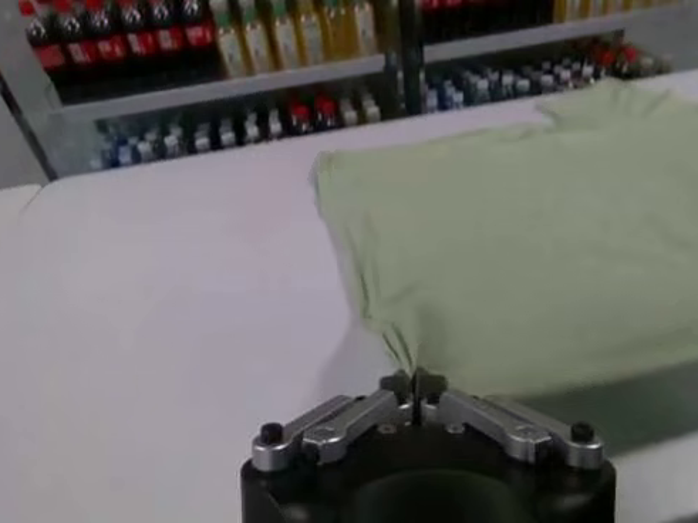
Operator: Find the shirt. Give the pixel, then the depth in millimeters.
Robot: 567,242, 405 mm
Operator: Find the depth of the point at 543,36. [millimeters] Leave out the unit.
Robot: 1328
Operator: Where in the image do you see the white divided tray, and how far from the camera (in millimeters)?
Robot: Not in this picture
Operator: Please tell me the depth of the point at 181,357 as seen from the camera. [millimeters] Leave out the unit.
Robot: 369
